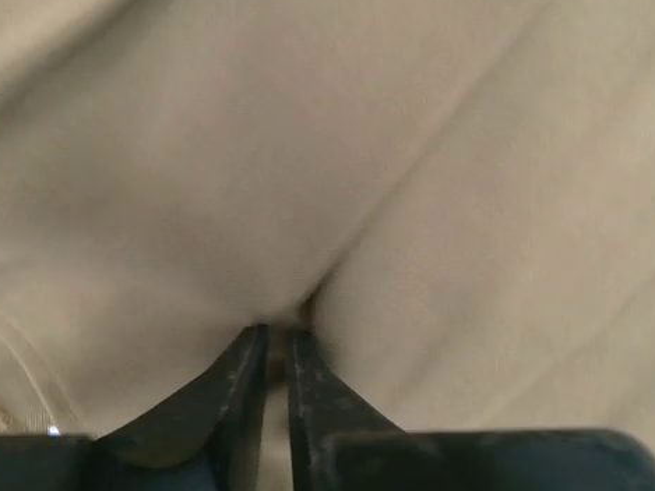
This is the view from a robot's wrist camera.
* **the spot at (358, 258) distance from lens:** 134mm
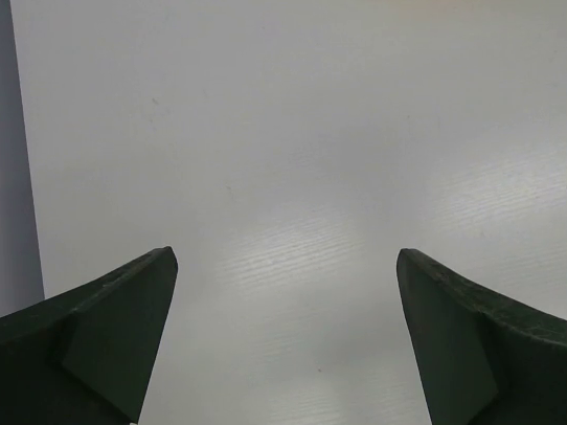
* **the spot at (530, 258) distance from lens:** 353mm
